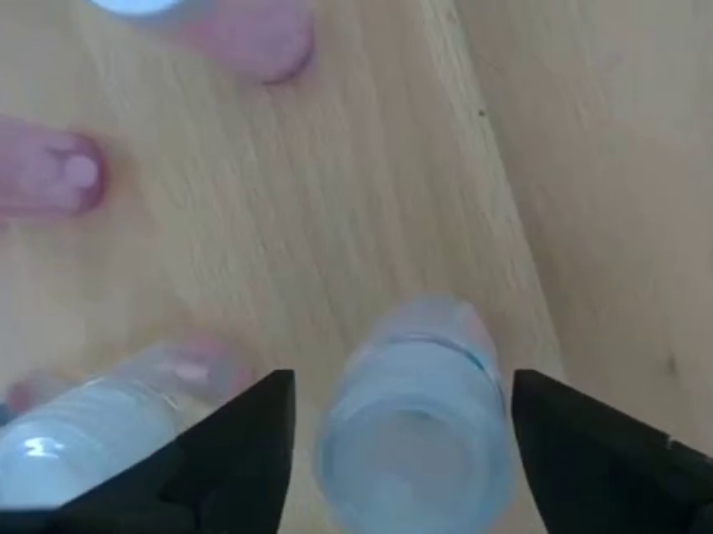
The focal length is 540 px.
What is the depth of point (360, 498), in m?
0.088
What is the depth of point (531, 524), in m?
0.148
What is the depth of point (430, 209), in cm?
13.7
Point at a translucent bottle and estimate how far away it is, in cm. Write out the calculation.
Position in the image: (413, 448)
Opposite edges: (322, 426), (508, 426)
Size in the image = 508 - 322 = 186 px
Real size ~ 3.1 cm
Depth = focal length * real size / size in the image = 540 * 3.1 / 186 = 9.0 cm
